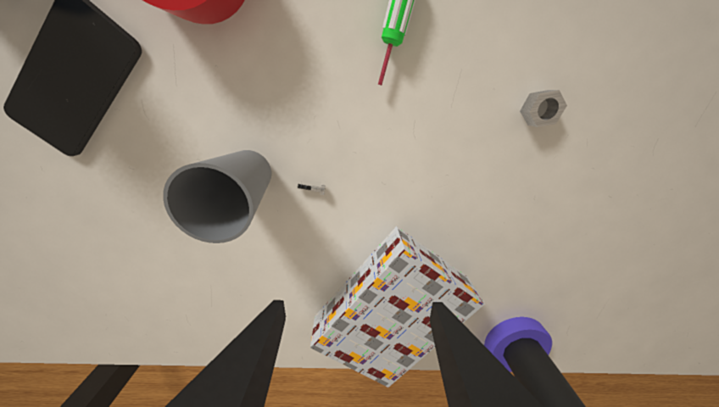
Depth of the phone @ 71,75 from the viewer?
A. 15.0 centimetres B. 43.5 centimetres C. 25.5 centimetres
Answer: C
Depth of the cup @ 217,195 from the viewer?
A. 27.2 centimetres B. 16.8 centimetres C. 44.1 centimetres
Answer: A
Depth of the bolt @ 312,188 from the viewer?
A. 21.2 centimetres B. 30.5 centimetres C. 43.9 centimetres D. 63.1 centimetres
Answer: B
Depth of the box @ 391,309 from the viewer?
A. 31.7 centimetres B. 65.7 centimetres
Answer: A
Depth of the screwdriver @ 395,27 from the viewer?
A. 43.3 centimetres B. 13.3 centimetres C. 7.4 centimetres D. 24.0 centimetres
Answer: D
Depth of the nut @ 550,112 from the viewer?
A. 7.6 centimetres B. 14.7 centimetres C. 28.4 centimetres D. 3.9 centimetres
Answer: C
